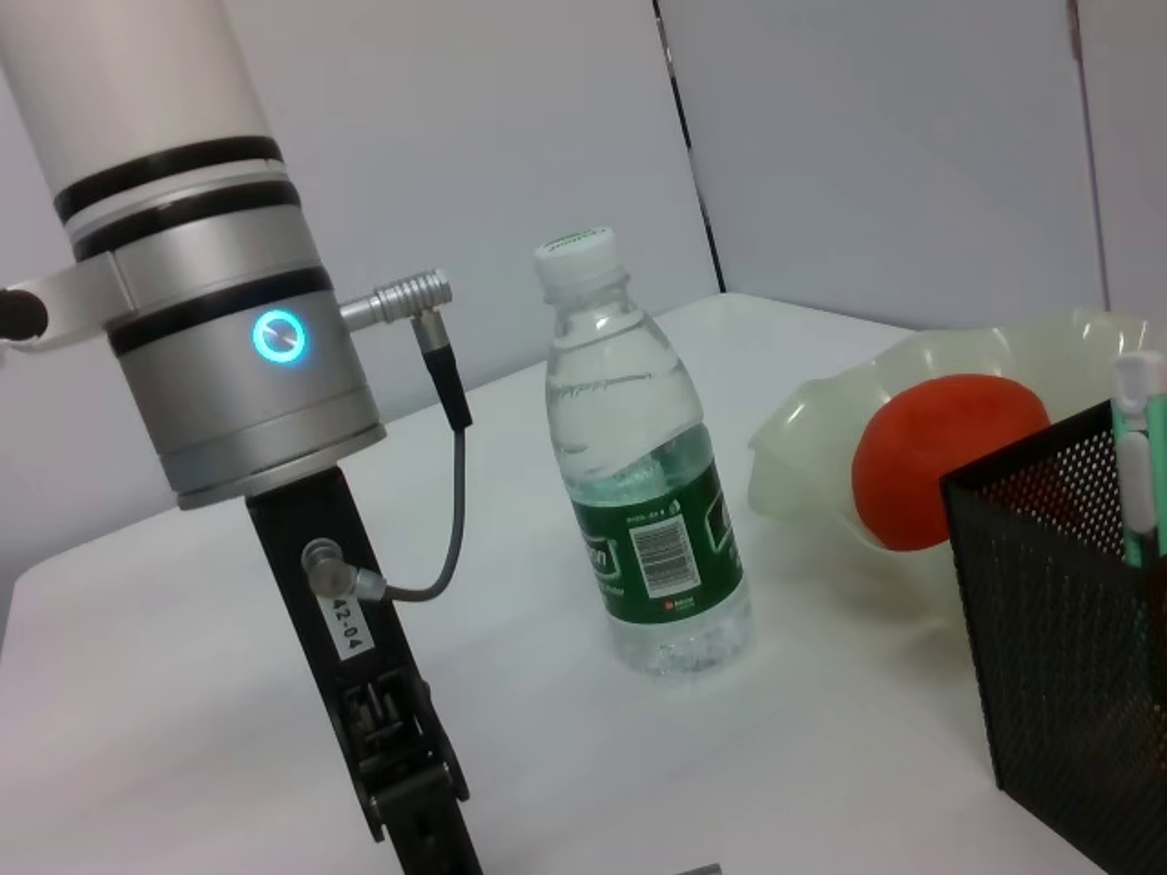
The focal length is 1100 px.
Q1. I'd like the real length of the bottle, please.
[A] 0.08m
[B] 0.04m
[C] 0.18m
[D] 0.39m
A1. [C]

Q2. width check, the bottle vs 0.03m: is it wider
[A] No
[B] Yes
A2. [B]

Q3. Report the depth value at the bottle.
[A] 0.20m
[B] 0.41m
A3. [B]

